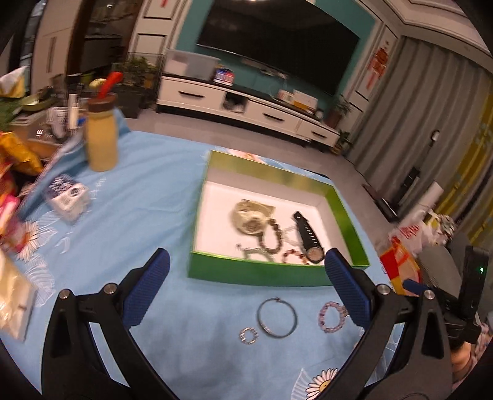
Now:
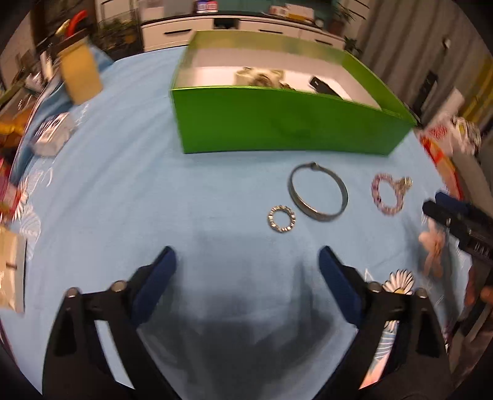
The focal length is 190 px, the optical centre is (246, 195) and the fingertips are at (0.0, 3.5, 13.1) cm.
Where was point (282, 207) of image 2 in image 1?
[250, 328]
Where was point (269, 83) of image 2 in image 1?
[259, 225]
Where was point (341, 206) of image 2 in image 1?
[291, 329]
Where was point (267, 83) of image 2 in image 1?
[258, 225]
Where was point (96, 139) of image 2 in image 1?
[112, 231]
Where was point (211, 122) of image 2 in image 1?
[213, 269]
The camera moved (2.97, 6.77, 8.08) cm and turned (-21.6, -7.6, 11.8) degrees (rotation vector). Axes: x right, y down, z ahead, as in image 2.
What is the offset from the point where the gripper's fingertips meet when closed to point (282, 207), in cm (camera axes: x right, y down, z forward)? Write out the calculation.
Match in image 1: (250, 328)
Lens distortion: too large to triangulate
Depth ≈ 15.5 cm
Right of the camera = (x − centre x) × depth ÷ focal length = (282 − 246) × 15.5 ÷ 190 = 2.9 cm
Down from the camera = (y − centre y) × depth ÷ focal length = (207 − 195) × 15.5 ÷ 190 = 1.0 cm
Offset = (right, down, depth) − fingertips = (2.9, 1.0, 15.5) − (0.0, 3.5, 13.1) = (2.9, -2.5, 2.4) cm
Would closing now pinch that exact spot? no
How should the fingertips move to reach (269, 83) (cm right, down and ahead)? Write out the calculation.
Match in image 1: (259, 225)
Lens distortion: too large to triangulate
Depth ≈ 20.7 cm
Right of the camera ≈ 2.8 cm
Down from the camera ≈ -13.9 cm
Offset = (right, down, depth) − fingertips = (2.8, -13.9, 20.7) − (0.0, 3.5, 13.1) = (2.8, -17.4, 7.6) cm
Would closing now pinch that exact spot? no
